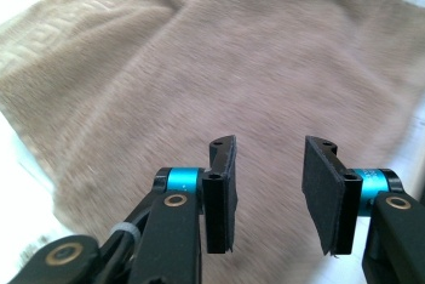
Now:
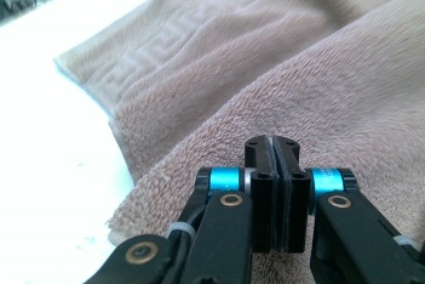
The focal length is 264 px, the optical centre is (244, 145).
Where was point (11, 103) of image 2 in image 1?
out of view
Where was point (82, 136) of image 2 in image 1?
out of view
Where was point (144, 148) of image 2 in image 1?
[24, 113]
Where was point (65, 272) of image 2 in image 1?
out of view
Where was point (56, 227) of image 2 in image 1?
out of view
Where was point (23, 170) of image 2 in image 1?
out of view
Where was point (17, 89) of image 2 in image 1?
out of view
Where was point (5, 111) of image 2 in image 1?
out of view
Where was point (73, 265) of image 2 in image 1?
out of view
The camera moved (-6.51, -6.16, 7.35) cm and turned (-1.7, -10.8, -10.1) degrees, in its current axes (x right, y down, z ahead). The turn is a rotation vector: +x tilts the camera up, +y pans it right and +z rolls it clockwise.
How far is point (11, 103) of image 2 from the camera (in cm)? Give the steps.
Match in image 1: out of view, so can't triangulate
Depth by eye ≈ 21.5 cm
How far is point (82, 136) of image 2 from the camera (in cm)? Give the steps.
Match in image 1: out of view, so can't triangulate
Depth by eye ≈ 18.6 cm
